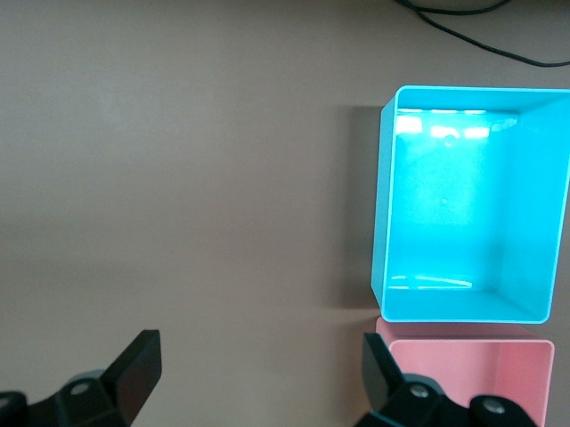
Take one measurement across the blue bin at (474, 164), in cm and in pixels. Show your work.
True span ≈ 31.6 cm
Edge pixels: (466, 321), (475, 88)
Apparent span = √((475 - 466)² + (321 - 88)²) = 233 px
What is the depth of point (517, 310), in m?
0.505
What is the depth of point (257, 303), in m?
0.579
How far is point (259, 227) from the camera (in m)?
0.559
